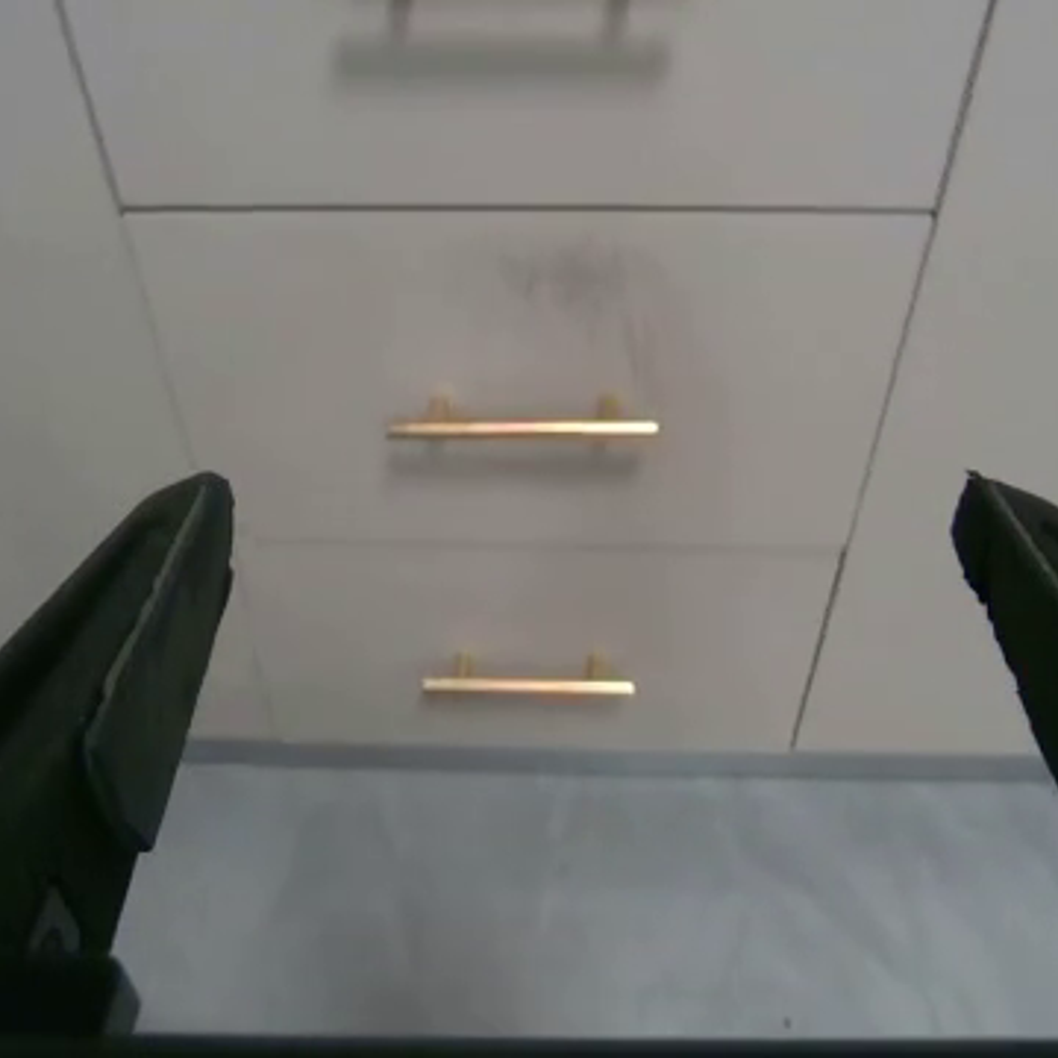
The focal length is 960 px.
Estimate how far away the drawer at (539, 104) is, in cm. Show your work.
Real span ≈ 39.0 cm
Edges: (95, 104), (956, 104)
Span in pixels = 956 - 95 = 861 px
Depth = focal length × real span / span in pixels = 960 × 39.0 / 861 = 43.5 cm
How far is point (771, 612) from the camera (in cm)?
65.0
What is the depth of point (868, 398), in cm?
52.8
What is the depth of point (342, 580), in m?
0.643
